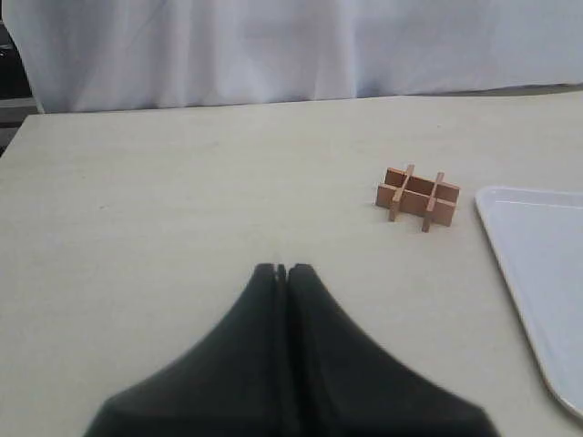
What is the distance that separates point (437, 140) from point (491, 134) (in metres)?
0.077

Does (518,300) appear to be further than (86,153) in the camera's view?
No

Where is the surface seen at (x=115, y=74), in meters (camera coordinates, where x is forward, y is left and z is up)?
(0.591, 0.228, 0.162)

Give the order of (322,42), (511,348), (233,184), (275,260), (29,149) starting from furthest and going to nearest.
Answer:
(322,42) > (29,149) > (233,184) > (275,260) > (511,348)

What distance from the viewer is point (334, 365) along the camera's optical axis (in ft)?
0.226

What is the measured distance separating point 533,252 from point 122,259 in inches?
13.95

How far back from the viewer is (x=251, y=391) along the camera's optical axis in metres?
0.059

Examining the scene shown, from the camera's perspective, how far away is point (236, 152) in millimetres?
539

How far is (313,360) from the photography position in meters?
0.071

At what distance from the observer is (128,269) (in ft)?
1.227

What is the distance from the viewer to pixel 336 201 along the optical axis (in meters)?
0.456

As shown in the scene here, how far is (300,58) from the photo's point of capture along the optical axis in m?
0.625

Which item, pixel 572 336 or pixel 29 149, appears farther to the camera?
pixel 29 149

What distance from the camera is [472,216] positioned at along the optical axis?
438 millimetres

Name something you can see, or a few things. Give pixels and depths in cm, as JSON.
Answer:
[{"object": "sticks", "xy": [415, 203], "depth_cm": 44.3}]

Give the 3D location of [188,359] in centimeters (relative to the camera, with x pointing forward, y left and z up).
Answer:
(7.1, 1.6, -2.5)

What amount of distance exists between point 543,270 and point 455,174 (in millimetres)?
157

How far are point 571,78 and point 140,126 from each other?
656 millimetres
